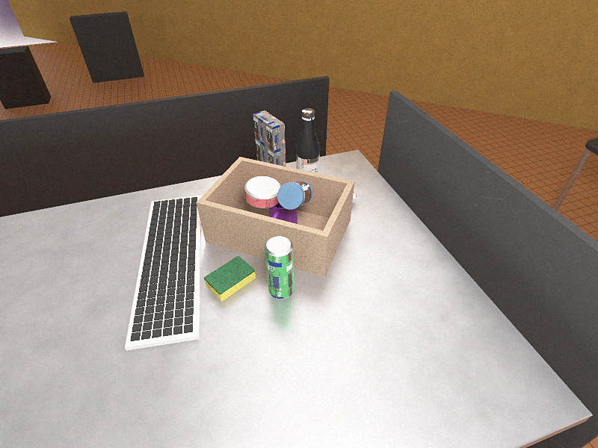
What's the distance from my viewpoint to the spot at pixel (x=283, y=413)? No need to be exact. Don't use digits.
sixty-one centimetres

What's the distance from my viewpoint to the sponge near (x=229, y=278)? No need to be exact. Don't use digits.
seventy-nine centimetres

What's the distance from my viewpoint to the box near (x=269, y=139)? No need to be exact. Don't use digits.
ninety-nine centimetres

What's the distance from my viewpoint to the can near (x=279, y=266)? No need to be exact. Don't use digits.
seventy-one centimetres

What's the distance from my viewpoint to the spot at pixel (x=282, y=287)? No need to be exact. Don't use digits.
seventy-five centimetres

What's the distance from my viewpoint to the bottle near (x=308, y=144)? No need to be exact. Don't use digits.
ninety-four centimetres

